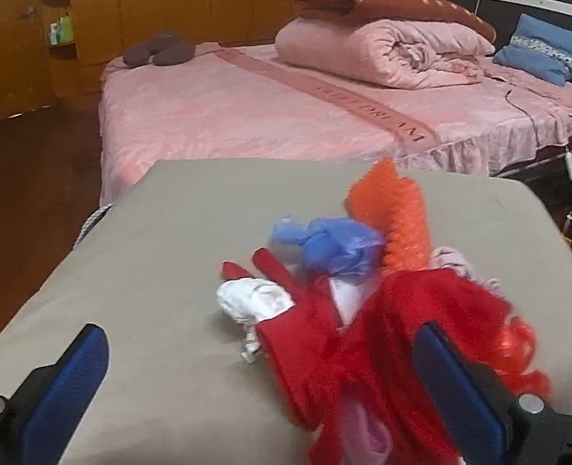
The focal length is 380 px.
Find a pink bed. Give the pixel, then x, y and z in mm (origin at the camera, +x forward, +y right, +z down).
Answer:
(322, 105), at (946, 99, -329)

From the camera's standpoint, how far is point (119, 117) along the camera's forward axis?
90.7 cm

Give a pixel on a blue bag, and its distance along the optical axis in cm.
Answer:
[328,244], 27.6 cm

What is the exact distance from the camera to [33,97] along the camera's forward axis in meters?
2.76

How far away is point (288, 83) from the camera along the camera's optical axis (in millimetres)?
1145

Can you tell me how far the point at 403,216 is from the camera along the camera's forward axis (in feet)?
0.82

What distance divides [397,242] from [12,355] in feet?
1.00

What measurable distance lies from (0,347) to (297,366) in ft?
0.82

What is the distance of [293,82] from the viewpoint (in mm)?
1159

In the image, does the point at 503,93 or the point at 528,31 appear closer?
the point at 503,93

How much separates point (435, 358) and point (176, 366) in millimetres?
203

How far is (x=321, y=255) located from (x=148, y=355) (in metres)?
0.15

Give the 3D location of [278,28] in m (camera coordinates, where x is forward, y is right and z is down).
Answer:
(3.078, -0.047, -1.846)

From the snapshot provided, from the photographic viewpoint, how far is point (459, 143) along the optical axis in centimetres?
87.8

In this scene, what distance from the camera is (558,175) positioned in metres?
1.16

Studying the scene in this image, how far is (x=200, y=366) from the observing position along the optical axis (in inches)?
9.93

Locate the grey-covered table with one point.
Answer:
[150,352]

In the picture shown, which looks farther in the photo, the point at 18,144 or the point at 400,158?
the point at 18,144

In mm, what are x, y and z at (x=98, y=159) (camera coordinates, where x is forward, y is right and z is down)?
(1900, -1044, -404)

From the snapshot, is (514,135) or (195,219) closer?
(195,219)
